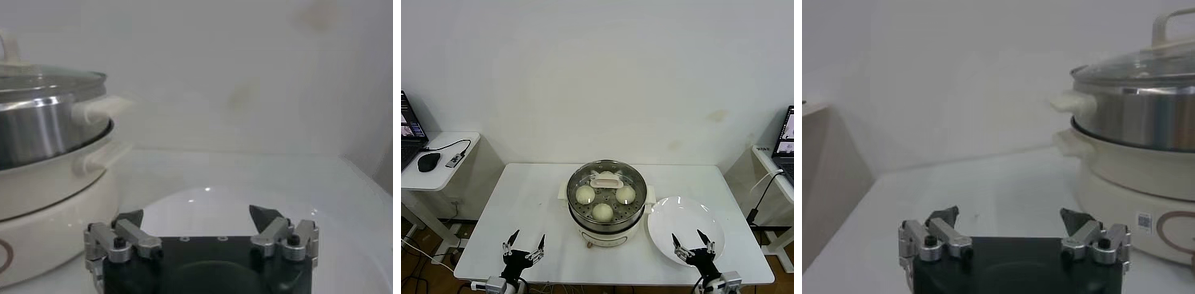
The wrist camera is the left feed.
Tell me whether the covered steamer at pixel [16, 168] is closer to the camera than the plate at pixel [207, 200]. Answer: yes
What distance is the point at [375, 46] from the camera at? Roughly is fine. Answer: 0.60 m
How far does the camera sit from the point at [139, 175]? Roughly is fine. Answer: 0.57 m
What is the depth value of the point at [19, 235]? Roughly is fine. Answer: 0.28 m
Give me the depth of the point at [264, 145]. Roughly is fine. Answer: 0.69 m
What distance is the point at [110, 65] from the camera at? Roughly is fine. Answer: 0.65 m
